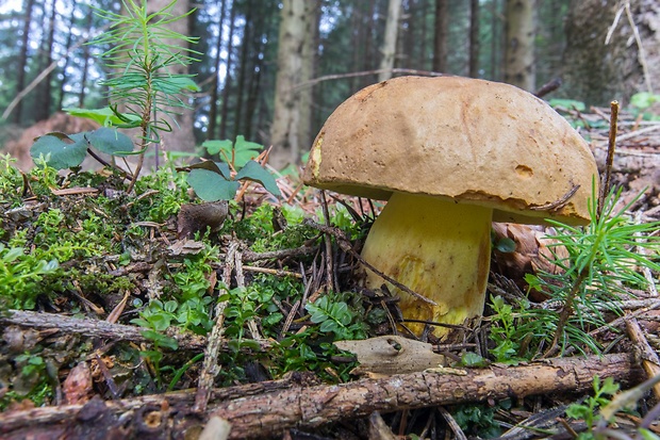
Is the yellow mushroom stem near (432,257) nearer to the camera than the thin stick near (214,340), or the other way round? thin stick
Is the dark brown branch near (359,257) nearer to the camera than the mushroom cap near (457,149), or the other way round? mushroom cap
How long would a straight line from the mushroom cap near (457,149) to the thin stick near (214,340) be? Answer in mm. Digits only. 101
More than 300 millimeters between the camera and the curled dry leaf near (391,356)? No
